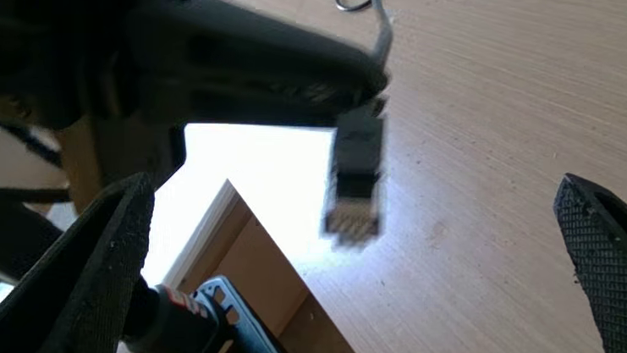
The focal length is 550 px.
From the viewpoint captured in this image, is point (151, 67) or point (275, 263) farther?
point (275, 263)

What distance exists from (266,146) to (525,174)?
1.326 ft

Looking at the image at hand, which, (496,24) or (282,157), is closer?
(496,24)

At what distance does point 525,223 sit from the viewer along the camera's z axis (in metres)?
0.407

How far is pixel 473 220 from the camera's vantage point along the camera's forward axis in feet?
1.454

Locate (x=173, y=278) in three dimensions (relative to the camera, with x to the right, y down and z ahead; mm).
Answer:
(-377, 273, 1459)

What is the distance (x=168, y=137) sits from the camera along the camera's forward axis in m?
0.200

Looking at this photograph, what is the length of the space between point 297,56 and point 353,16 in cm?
61.6

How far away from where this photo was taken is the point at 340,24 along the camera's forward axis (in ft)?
2.456

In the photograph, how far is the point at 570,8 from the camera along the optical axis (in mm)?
463

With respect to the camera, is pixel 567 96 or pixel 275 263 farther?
pixel 275 263

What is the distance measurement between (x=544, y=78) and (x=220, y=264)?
3.903 ft

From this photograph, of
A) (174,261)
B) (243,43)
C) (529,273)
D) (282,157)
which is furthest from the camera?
(174,261)

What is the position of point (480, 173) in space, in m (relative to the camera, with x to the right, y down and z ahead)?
(0.138, -0.002, 0.459)

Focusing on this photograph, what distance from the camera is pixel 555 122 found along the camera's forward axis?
425mm

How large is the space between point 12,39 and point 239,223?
133.9 centimetres

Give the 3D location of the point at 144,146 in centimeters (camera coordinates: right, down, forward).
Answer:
(-5.8, -1.0, 18.8)

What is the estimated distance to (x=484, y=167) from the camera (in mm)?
458

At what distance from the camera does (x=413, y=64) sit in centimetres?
58.9

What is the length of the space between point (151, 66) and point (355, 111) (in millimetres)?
65

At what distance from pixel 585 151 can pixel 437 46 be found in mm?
220

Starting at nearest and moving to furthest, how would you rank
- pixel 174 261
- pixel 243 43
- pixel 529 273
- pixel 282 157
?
pixel 243 43, pixel 529 273, pixel 282 157, pixel 174 261

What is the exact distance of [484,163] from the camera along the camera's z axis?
18.12 inches
